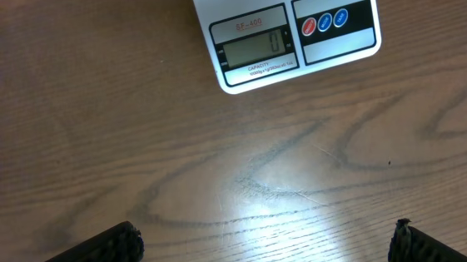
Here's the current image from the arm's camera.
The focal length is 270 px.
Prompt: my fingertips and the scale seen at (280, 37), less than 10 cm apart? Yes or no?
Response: No

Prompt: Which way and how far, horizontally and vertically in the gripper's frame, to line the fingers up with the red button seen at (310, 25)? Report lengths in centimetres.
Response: Right by 3.7 cm, up by 6.4 cm

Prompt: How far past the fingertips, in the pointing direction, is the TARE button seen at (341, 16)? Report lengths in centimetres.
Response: 19.0 cm

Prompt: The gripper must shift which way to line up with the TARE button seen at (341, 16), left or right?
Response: Right

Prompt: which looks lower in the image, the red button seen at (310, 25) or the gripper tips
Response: The gripper tips

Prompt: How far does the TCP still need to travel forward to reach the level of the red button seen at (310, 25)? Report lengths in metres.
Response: 0.186 m

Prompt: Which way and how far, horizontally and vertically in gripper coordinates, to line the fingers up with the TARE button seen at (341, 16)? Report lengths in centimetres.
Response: Right by 6.4 cm, up by 7.1 cm

